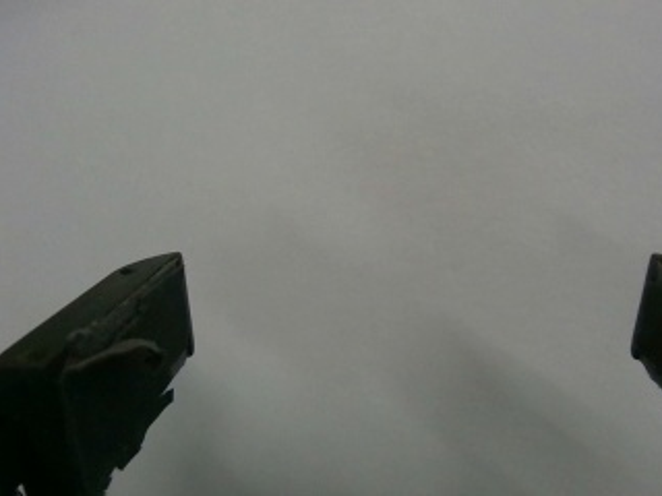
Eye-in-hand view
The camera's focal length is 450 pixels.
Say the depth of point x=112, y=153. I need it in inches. 7.4
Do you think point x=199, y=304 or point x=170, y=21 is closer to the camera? point x=199, y=304
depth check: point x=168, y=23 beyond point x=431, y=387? Yep
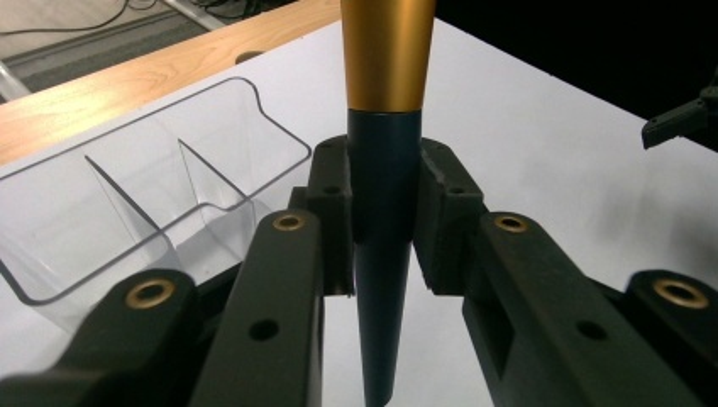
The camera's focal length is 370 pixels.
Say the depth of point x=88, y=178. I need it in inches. 6.5
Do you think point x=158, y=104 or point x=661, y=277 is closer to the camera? point x=661, y=277
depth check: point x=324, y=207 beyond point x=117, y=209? Nope
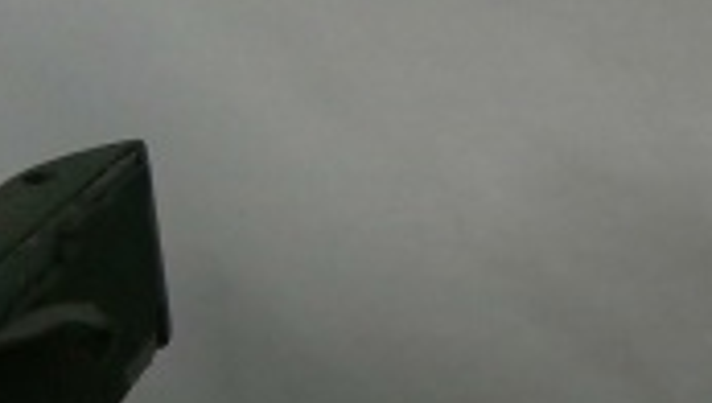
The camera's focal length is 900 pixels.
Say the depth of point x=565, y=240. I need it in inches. 5.5
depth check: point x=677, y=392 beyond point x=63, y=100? Nope
